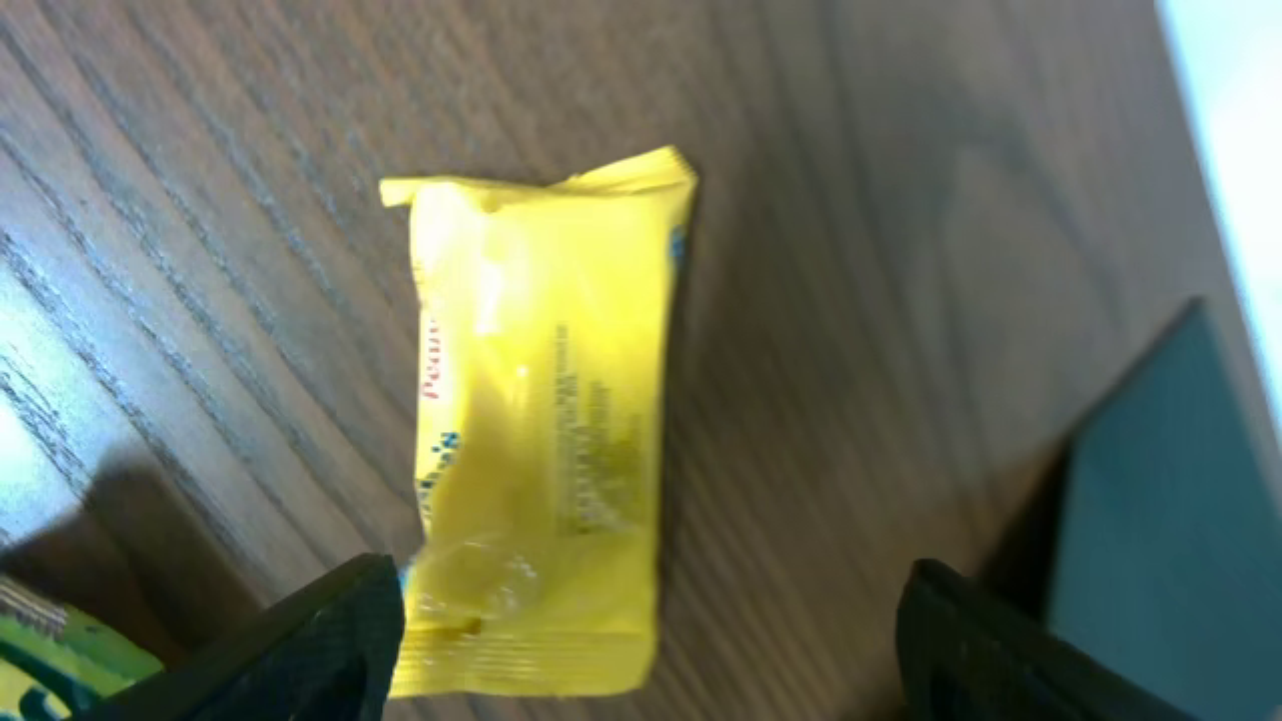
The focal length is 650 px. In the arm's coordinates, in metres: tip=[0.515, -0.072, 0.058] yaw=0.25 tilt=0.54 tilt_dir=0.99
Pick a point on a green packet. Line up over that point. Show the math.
Green packet: at (69, 661)
Spot straight below the gripper: (575, 522)
Error right in the image ~ -0.082 m
Error up in the image ~ -0.018 m
Image right, in the arm's axes = (cos(yaw), sin(yaw)) = (cos(0.25), sin(0.25)) = (0.969, 0.247)
Image up, in the arm's axes = (-sin(yaw), cos(yaw)) = (-0.247, 0.969)
Move = error right * image right + error up * image up = -0.082 * (0.969, 0.247) + (-0.018) * (-0.247, 0.969) = (-0.075, -0.038) m
New position = tip + move = (0.515, -0.072) + (-0.075, -0.038) = (0.440, -0.110) m
Length of the move = sqrt((-0.075)**2 + (-0.038)**2) = 0.084 m
Lined up already (within 0.02 m)? 0.084 >= 0.02, so no
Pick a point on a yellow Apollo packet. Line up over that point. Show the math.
Yellow Apollo packet: at (545, 261)
Spot straight below the gripper: (575, 522)
Error right in the image ~ -0.004 m
Error up in the image ~ 0.049 m
Image right, in the arm's axes = (cos(yaw), sin(yaw)) = (cos(0.25), sin(0.25)) = (0.969, 0.247)
Image up, in the arm's axes = (-sin(yaw), cos(yaw)) = (-0.247, 0.969)
Move = error right * image right + error up * image up = -0.004 * (0.969, 0.247) + 0.049 * (-0.247, 0.969) = (-0.016, 0.046) m
New position = tip + move = (0.515, -0.072) + (-0.016, 0.046) = (0.499, -0.026) m
Length of the move = sqrt((-0.016)**2 + 0.046**2) = 0.049 m
Lined up already (within 0.02 m)? 0.049 >= 0.02, so no
